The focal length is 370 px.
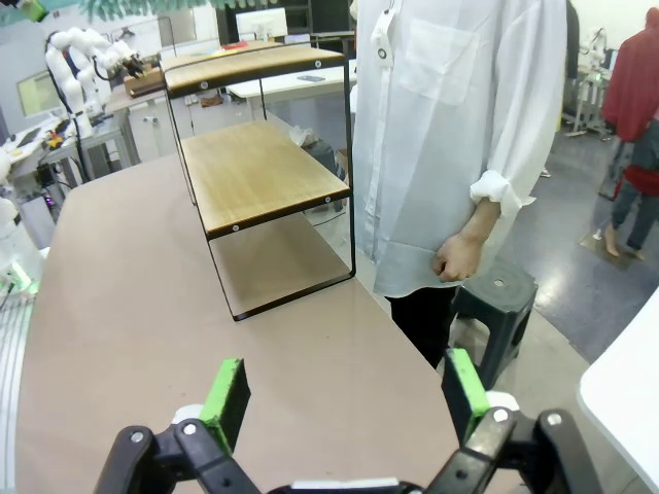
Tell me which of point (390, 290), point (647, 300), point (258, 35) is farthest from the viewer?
point (258, 35)

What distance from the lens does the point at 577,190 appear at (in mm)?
2463

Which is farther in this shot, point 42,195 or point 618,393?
point 42,195

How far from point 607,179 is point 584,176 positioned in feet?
1.073

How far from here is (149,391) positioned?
0.442 meters

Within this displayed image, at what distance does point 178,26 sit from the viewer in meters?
5.177

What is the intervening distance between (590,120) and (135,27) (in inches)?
267.58

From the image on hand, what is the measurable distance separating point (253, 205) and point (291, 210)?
52 mm

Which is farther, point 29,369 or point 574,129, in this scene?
point 574,129

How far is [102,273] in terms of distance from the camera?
0.646 metres

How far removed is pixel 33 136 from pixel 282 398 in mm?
2944

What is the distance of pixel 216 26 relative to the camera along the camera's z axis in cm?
554.0

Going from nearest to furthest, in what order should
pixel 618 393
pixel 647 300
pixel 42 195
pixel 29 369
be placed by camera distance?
1. pixel 618 393
2. pixel 29 369
3. pixel 647 300
4. pixel 42 195

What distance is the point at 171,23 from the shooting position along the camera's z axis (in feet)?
16.639

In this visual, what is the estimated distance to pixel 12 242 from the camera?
29.81 inches

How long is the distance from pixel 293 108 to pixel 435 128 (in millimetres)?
4286

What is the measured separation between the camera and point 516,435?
8.6 cm

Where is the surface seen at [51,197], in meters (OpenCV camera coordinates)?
(-1.913, -0.408, 2.034)

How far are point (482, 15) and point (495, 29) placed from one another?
0.027 m

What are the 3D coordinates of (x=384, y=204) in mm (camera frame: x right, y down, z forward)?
(100, -96, 674)

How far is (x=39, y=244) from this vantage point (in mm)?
2079

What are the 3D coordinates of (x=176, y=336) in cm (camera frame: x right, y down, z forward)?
(-23.1, 12.0, 51.9)

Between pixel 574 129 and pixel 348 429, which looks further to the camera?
pixel 574 129
